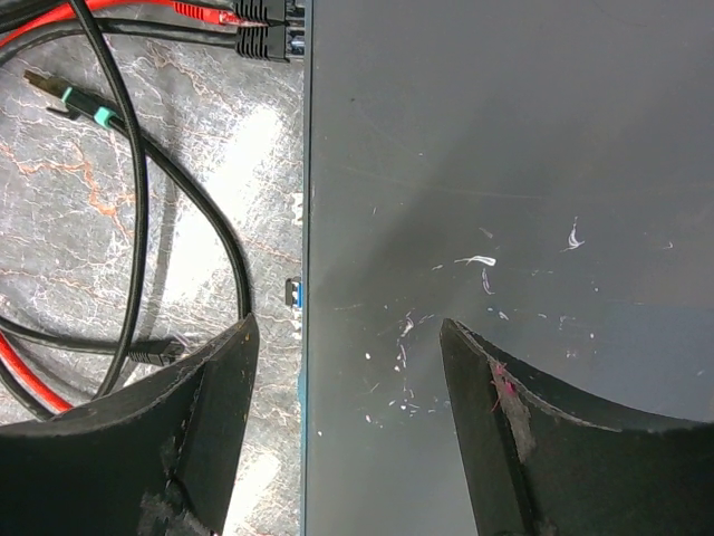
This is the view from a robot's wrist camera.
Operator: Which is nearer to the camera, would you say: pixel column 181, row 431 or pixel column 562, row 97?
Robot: pixel column 181, row 431
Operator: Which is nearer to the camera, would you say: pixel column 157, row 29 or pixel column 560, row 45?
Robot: pixel column 560, row 45
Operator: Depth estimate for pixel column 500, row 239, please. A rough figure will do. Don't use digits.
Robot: one hundred seventy-six millimetres
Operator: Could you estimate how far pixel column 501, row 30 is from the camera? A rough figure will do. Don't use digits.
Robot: one hundred fifty-seven millimetres
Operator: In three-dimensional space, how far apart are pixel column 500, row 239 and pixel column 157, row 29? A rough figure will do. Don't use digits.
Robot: one hundred eighty-seven millimetres
